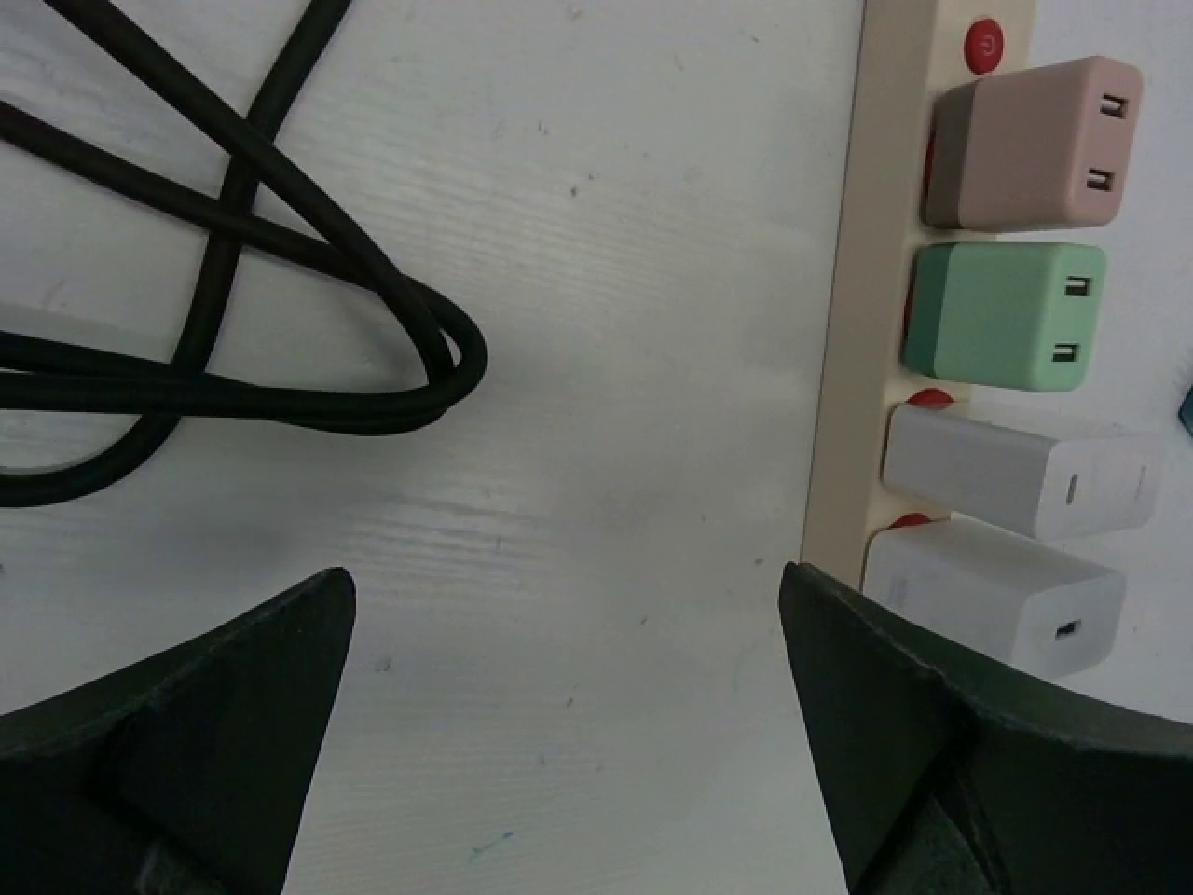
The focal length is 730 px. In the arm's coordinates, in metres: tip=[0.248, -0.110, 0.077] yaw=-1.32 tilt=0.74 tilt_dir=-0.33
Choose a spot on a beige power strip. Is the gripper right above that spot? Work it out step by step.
Beige power strip: pixel (914, 38)
Where the gripper would land: (471, 488)
Gap right in the picture ≈ 0.135 m
Gap up in the picture ≈ 0.129 m
Picture right, in the arm's axes = (cos(yaw), sin(yaw)) = (cos(-1.32), sin(-1.32)) = (0.248, -0.969)
Picture up, in the arm's axes = (-sin(yaw), cos(yaw)) = (0.969, 0.248)
Move = gap right × picture right + gap up × picture up = 0.135 × (0.248, -0.969) + 0.129 × (0.969, 0.248) = (0.158, -0.099) m
New position = tip + move = (0.248, -0.110) + (0.158, -0.099) = (0.406, -0.209) m
Distance to move = √(0.158² + (-0.099)²) = 0.186 m
Lined up (within 0.02 m)? 0.186 ≥ 0.02, so no
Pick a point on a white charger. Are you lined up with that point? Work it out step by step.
White charger: pixel (1046, 476)
Where the gripper would land: (471, 488)
Gap right in the picture ≈ 0.131 m
Gap up in the picture ≈ 0.009 m
Picture right, in the arm's axes = (cos(yaw), sin(yaw)) = (cos(-1.32), sin(-1.32)) = (0.248, -0.969)
Picture up, in the arm's axes = (-sin(yaw), cos(yaw)) = (0.969, 0.248)
Move = gap right × picture right + gap up × picture up = 0.131 × (0.248, -0.969) + 0.009 × (0.969, 0.248) = (0.041, -0.125) m
New position = tip + move = (0.248, -0.110) + (0.041, -0.125) = (0.289, -0.235) m
Distance to move = √(0.041² + (-0.125)²) = 0.132 m
Lined up (within 0.02 m)? 0.132 ≥ 0.02, so no
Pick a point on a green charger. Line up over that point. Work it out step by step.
Green charger: pixel (1003, 312)
Where the gripper would land: (471, 488)
Gap right in the picture ≈ 0.134 m
Gap up in the picture ≈ 0.050 m
Picture right, in the arm's axes = (cos(yaw), sin(yaw)) = (cos(-1.32), sin(-1.32)) = (0.248, -0.969)
Picture up, in the arm's axes = (-sin(yaw), cos(yaw)) = (0.969, 0.248)
Move = gap right × picture right + gap up × picture up = 0.134 × (0.248, -0.969) + 0.050 × (0.969, 0.248) = (0.082, -0.117) m
New position = tip + move = (0.248, -0.110) + (0.082, -0.117) = (0.330, -0.227) m
Distance to move = √(0.082² + (-0.117)²) = 0.143 m
Lined up already (within 0.02 m)? 0.143 ≥ 0.02, so no
